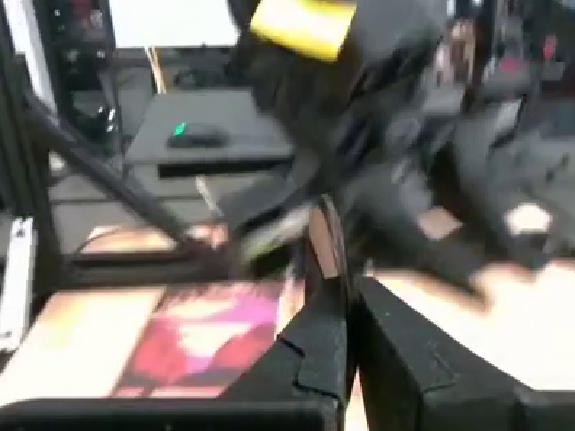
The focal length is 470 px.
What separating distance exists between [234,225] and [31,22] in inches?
140.75

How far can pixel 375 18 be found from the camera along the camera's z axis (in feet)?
0.621

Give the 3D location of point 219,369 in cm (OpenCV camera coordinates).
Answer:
(-6.9, 16.0, 49.0)

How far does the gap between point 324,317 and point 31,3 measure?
370.2 cm

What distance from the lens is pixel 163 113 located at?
1251mm

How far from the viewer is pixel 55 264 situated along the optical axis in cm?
61.4

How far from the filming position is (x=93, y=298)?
61.2 centimetres

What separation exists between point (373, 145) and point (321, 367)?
0.168 meters

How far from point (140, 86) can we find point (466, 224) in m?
3.505

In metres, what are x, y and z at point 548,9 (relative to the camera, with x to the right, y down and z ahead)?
(1.155, -0.914, 2.024)

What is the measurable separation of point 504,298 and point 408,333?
1.947ft

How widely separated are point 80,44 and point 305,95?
3.591m

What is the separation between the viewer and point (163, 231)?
617 millimetres

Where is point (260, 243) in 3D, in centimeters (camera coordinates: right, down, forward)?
(-1.1, 1.2, 19.8)

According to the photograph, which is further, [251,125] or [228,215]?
[251,125]

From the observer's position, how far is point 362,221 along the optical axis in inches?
7.97

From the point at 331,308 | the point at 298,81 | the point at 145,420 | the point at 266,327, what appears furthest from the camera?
the point at 266,327

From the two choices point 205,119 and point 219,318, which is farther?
point 205,119

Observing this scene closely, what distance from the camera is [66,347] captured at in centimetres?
52.9

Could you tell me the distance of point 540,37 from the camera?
2076 mm

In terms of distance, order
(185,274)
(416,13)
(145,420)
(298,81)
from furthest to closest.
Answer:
(185,274) → (298,81) → (416,13) → (145,420)

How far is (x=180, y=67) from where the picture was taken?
3208 mm

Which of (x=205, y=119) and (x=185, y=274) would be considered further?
(x=205, y=119)
